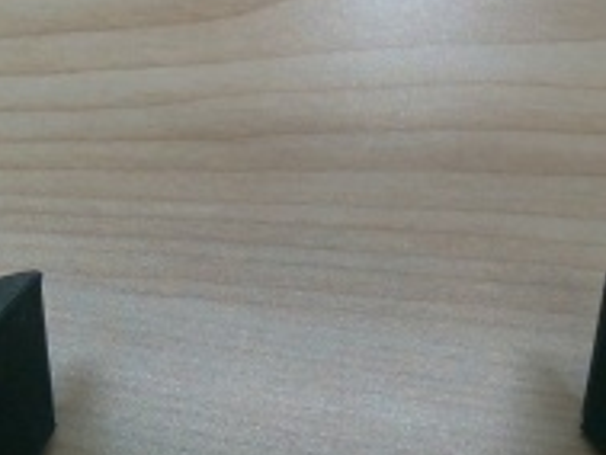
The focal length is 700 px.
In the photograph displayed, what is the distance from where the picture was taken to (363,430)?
10.2 cm

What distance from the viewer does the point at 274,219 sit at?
0.120m

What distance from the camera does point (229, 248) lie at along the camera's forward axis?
117mm

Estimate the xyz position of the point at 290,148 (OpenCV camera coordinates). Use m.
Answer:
(-0.003, -0.014, 0.129)

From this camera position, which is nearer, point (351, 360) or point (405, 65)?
point (351, 360)

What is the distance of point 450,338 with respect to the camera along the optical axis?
111mm

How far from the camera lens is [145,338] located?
0.108 meters

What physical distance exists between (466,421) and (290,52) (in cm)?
7.9

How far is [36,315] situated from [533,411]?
2.86 inches

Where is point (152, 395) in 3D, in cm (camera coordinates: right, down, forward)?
(-2.3, 2.5, 10.3)

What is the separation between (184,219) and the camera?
0.393 feet

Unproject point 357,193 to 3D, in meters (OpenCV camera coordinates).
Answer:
(0.009, -0.006, 0.124)

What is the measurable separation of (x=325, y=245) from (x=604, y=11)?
8.4 cm

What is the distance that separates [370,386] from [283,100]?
0.190 ft

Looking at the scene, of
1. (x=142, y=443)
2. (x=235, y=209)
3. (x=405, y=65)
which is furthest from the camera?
(x=405, y=65)

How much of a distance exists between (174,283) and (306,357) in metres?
0.025

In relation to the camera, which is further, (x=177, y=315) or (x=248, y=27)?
(x=248, y=27)

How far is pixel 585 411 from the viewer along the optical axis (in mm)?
104

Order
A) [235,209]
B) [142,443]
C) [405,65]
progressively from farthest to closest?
[405,65] → [235,209] → [142,443]

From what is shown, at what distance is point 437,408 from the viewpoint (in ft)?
0.343

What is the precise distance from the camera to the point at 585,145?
5.23 inches

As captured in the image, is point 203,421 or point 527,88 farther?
point 527,88

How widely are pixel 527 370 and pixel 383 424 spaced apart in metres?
0.025
